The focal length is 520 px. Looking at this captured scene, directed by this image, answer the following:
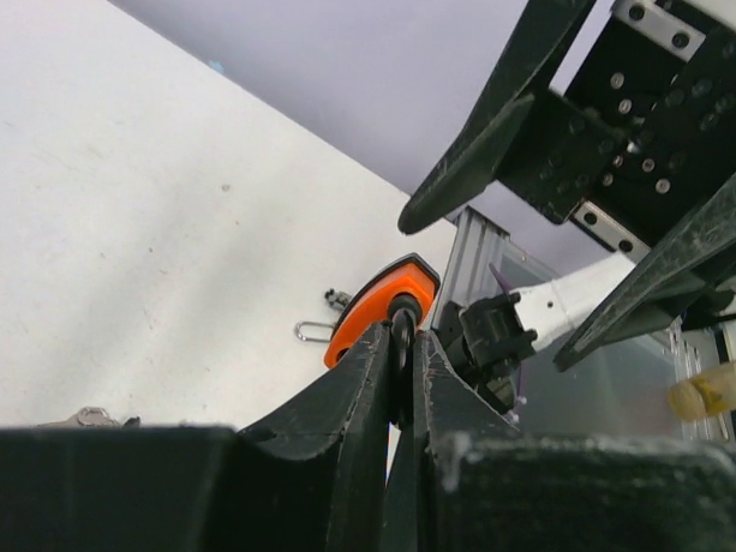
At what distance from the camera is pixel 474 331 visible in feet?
1.884

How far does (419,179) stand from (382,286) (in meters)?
0.704

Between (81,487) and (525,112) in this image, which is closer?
(81,487)

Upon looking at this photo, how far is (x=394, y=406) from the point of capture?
132mm

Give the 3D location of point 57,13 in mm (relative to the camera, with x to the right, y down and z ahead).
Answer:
(-389, -331, 692)

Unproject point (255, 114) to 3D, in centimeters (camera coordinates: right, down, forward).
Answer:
(-15.8, -23.0, 76.0)

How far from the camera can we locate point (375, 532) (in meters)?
0.099

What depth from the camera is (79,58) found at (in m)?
0.673

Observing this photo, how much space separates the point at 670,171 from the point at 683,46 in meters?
0.046

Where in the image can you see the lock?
[377, 312]

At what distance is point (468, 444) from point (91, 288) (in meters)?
0.571

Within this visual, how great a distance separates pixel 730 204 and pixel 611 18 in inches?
3.48

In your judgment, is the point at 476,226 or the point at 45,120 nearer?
the point at 45,120

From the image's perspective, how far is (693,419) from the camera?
847 millimetres

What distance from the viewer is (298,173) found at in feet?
2.425

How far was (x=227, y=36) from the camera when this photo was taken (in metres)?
0.779

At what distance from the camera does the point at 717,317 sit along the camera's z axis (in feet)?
5.247
